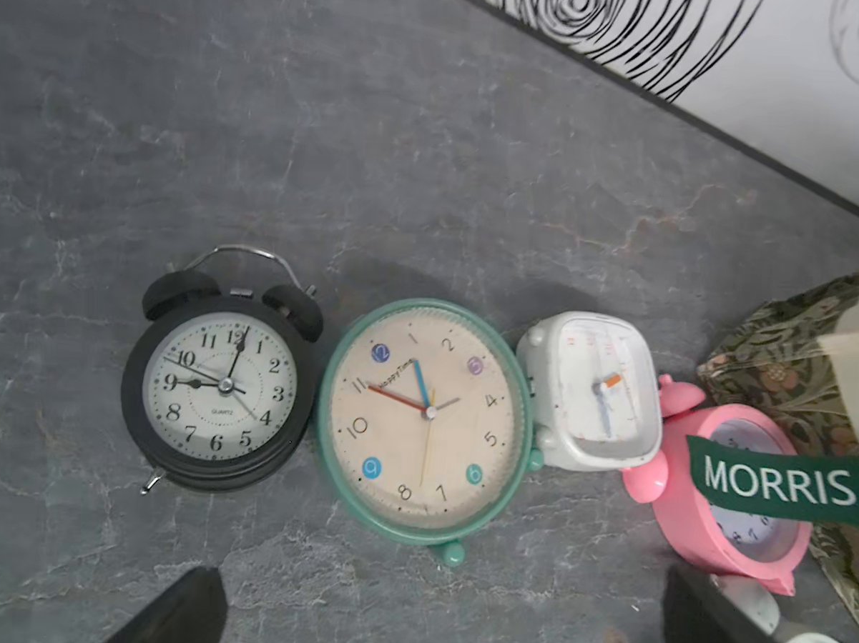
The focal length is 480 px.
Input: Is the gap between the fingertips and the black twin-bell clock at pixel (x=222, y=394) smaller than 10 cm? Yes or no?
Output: no
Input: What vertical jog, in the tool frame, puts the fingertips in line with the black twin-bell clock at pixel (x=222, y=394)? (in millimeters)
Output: down by 47 mm
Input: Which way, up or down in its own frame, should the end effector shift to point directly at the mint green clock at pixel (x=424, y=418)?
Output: down
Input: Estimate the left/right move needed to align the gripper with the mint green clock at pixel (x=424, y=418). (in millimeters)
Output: left by 10 mm
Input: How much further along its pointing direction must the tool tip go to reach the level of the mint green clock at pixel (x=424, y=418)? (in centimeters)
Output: 15 cm
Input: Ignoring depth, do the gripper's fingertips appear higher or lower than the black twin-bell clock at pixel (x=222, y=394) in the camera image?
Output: lower
